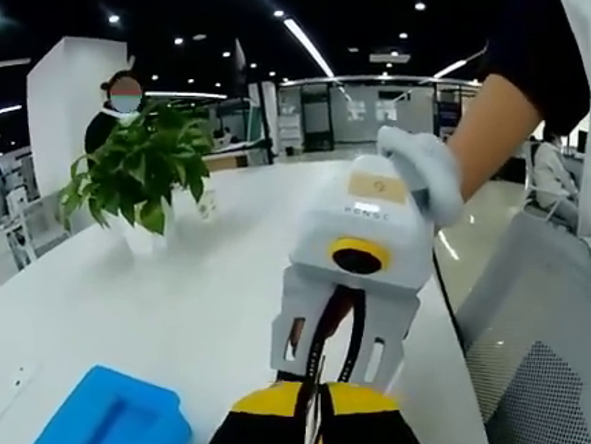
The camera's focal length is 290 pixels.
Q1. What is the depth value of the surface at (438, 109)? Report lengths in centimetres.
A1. 510 cm

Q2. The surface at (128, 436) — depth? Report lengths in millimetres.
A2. 188 mm

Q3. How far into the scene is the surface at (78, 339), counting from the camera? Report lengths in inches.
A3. 13 in

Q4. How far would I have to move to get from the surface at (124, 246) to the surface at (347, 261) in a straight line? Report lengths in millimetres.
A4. 760 mm

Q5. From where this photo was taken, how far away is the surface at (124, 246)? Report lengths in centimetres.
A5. 70 cm

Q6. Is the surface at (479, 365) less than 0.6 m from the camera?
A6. Yep

